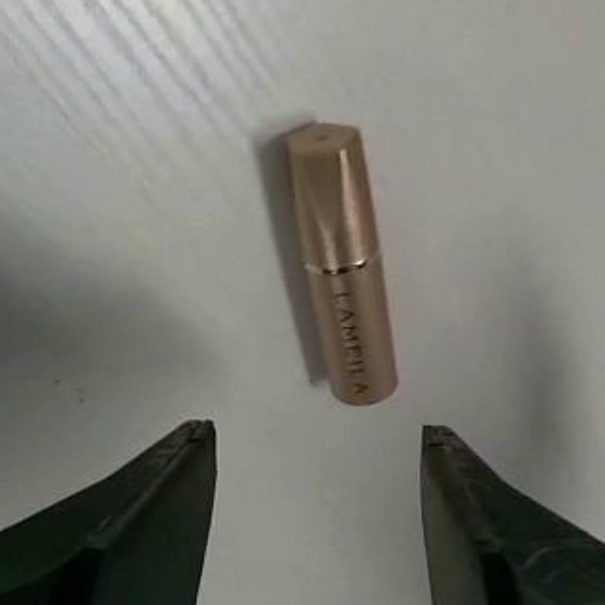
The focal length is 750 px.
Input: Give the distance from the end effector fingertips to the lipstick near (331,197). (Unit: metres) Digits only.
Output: 0.063
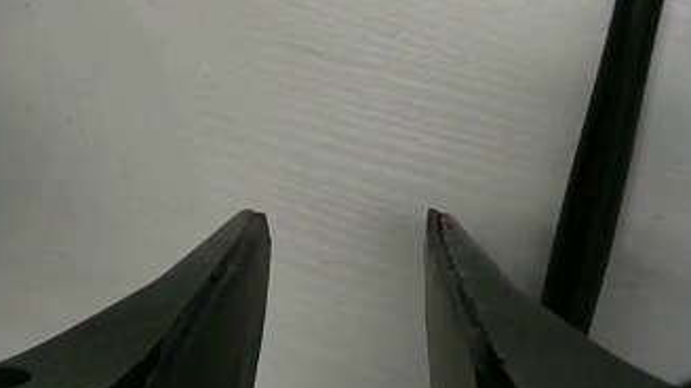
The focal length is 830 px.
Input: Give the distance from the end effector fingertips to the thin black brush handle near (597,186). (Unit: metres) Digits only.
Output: 0.083
